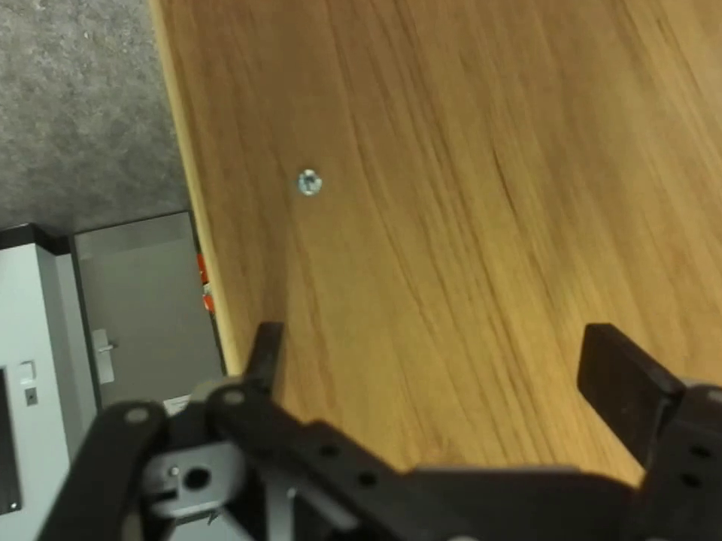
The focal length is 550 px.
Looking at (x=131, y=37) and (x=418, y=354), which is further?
(x=131, y=37)

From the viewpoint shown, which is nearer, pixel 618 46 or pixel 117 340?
pixel 618 46

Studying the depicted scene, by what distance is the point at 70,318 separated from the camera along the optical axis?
502.3 cm

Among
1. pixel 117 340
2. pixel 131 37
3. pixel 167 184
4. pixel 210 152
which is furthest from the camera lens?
pixel 117 340

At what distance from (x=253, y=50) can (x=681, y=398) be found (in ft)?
0.516

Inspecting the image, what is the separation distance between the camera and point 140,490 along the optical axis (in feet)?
0.300

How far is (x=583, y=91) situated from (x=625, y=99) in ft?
0.059

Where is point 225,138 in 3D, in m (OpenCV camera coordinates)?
(-0.044, -0.042, 0.174)

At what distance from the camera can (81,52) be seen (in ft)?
8.508

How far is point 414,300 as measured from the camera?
0.183 meters

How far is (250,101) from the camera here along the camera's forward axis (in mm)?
179

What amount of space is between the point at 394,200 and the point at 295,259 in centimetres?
4.0

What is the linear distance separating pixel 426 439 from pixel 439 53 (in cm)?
13.4

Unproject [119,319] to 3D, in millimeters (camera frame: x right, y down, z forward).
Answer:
(-2301, 470, 5115)

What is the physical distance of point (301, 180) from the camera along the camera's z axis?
0.583 ft

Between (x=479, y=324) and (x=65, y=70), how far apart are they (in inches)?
122.53

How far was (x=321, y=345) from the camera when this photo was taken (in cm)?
17.1

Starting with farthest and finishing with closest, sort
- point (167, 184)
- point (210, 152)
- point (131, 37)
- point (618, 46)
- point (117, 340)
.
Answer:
point (117, 340) > point (167, 184) > point (131, 37) > point (618, 46) > point (210, 152)

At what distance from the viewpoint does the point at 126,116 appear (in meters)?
3.312

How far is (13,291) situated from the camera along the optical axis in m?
4.685

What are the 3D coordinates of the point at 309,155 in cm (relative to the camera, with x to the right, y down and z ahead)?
(-1.7, -3.8, 18.0)

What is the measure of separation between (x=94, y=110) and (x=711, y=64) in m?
3.468

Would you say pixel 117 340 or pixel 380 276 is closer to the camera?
pixel 380 276
